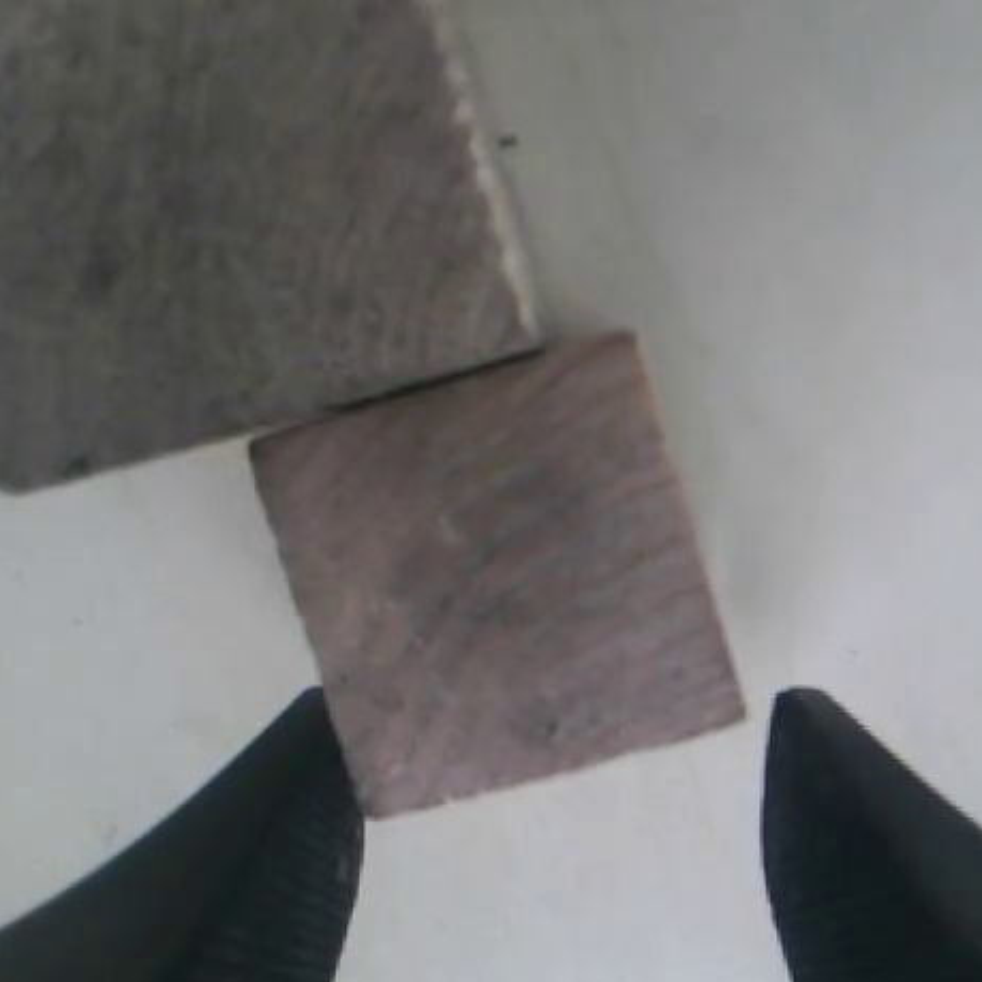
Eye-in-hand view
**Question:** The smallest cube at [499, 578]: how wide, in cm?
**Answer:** 3.8 centimetres

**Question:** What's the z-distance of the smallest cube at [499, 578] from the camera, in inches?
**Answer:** 3.9 inches

